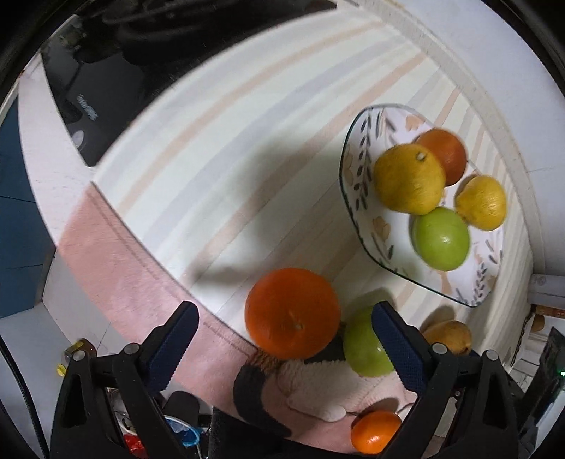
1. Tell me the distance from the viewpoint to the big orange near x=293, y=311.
4.6 inches.
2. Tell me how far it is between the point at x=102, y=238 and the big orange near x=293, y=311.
6.8 inches.
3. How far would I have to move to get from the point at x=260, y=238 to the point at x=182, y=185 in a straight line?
3.0 inches.
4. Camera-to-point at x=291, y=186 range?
6.6 inches.
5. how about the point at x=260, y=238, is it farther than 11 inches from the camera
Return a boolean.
False
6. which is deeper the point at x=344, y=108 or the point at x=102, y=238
The point at x=344, y=108.
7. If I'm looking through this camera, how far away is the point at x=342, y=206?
6.8 inches.
